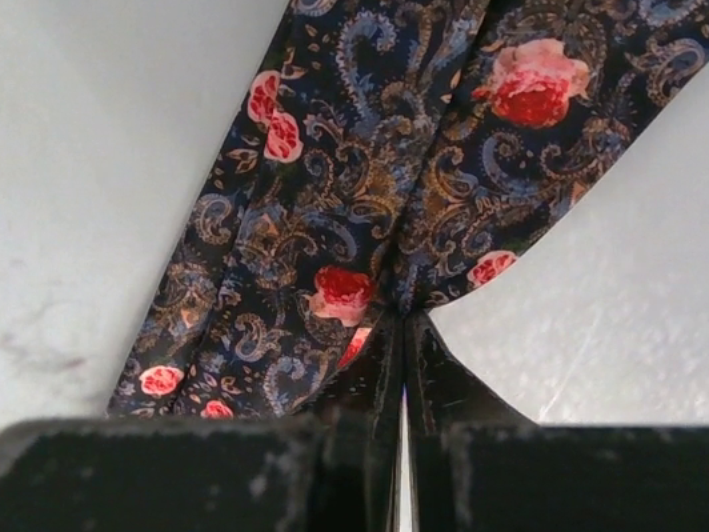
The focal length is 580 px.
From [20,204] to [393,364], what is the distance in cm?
9.8

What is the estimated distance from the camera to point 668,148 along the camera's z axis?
0.401ft

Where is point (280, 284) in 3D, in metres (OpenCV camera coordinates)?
(-0.017, 0.004, 0.141)

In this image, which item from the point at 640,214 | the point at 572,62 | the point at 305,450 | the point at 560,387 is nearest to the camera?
the point at 305,450

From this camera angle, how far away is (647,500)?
3.1 centimetres

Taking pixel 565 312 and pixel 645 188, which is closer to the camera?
pixel 645 188

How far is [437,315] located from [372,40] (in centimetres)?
7.3

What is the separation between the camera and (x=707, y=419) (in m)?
0.168

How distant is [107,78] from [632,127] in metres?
0.110

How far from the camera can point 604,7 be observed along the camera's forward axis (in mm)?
103

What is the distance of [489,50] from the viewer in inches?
4.31

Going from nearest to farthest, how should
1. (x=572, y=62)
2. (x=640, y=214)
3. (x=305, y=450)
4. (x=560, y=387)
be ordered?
(x=305, y=450) → (x=572, y=62) → (x=640, y=214) → (x=560, y=387)

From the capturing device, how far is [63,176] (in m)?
0.136

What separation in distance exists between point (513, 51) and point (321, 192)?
0.163 feet

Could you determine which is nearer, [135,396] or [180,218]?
[180,218]

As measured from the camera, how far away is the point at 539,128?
11.5 cm

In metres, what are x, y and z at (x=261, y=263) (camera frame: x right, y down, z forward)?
(-0.022, -0.001, 0.140)

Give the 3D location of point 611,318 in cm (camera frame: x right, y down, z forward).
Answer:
(6.9, 1.4, 14.9)

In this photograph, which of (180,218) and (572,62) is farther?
(180,218)

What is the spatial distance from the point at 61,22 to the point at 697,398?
18.9 centimetres

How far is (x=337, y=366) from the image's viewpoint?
0.150 meters

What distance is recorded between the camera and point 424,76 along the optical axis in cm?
11.2

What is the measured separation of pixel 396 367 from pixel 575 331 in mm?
72
